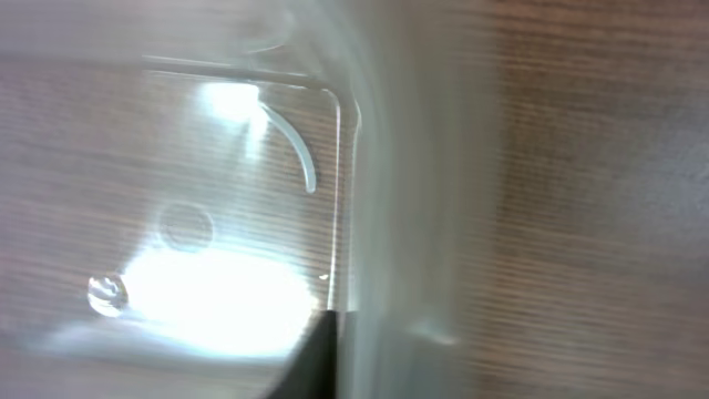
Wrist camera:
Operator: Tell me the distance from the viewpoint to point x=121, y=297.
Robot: Approx. 14.2 centimeters
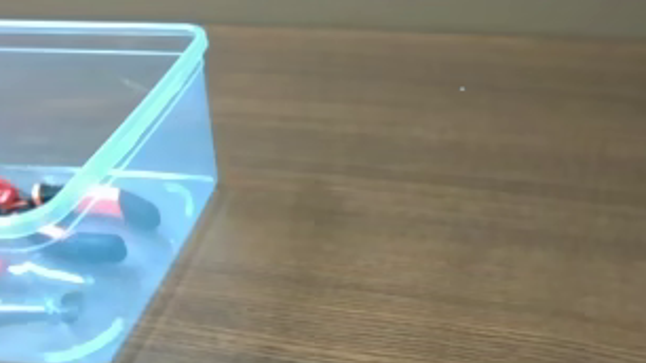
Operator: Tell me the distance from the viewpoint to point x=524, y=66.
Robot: Approx. 54.6 centimeters
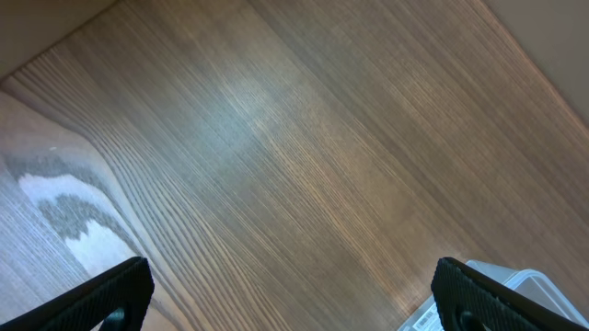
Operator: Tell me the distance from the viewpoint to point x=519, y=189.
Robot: Approx. 41.6 centimeters
